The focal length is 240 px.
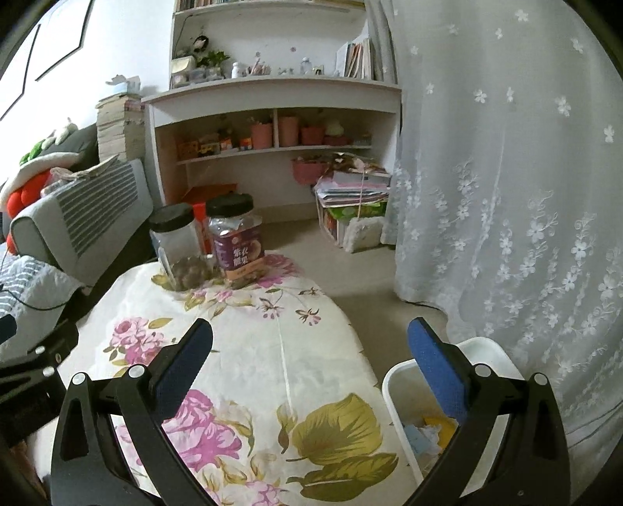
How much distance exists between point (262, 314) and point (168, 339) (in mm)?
177

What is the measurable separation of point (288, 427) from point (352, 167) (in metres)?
0.966

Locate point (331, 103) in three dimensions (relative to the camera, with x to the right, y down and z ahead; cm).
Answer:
(7.7, -57.9, 79.2)

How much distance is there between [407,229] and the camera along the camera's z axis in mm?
689

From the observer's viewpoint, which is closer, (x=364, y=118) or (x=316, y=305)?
(x=316, y=305)

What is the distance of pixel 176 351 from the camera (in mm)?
78

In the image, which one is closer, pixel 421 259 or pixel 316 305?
pixel 316 305

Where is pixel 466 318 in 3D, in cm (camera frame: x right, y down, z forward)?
(40.7, 16.9, 52.0)

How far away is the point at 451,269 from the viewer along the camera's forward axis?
635 millimetres

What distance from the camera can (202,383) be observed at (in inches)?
10.86

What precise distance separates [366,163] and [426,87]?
52.7cm

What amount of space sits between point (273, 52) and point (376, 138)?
73.5 centimetres

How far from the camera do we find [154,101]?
1.942 ft

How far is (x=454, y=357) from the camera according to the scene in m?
0.074

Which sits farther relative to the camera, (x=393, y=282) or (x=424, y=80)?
(x=393, y=282)

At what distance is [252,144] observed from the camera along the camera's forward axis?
105.5 centimetres

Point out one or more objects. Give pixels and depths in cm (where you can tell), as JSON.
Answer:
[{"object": "lace curtain", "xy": [506, 195]}, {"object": "white trash bin", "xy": [393, 383], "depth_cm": 28.4}]

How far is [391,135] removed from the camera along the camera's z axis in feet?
3.089
